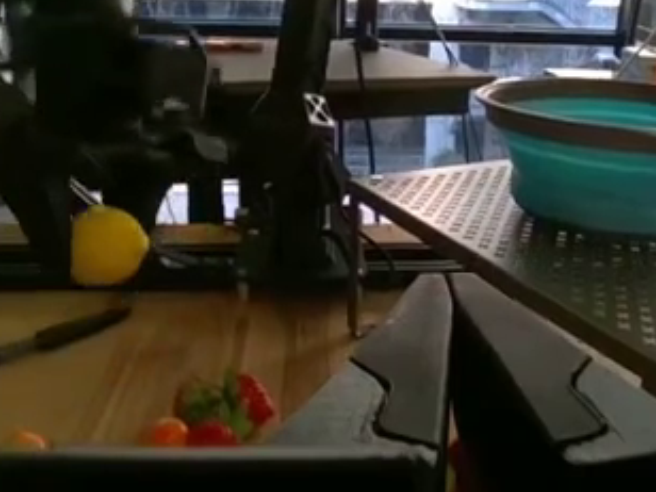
the yellow lemon near (109, 241) physical width (centimeters):
4.2
range to the yellow lemon near (109, 241) (centimeters):
37.9
